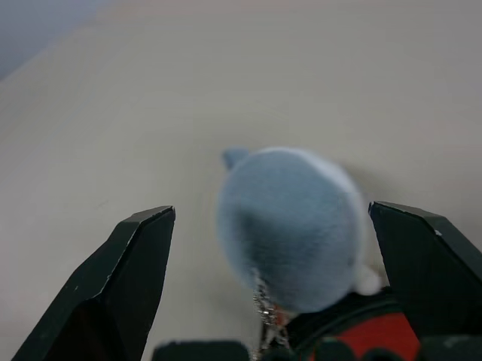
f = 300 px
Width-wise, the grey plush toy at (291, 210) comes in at 63 mm.
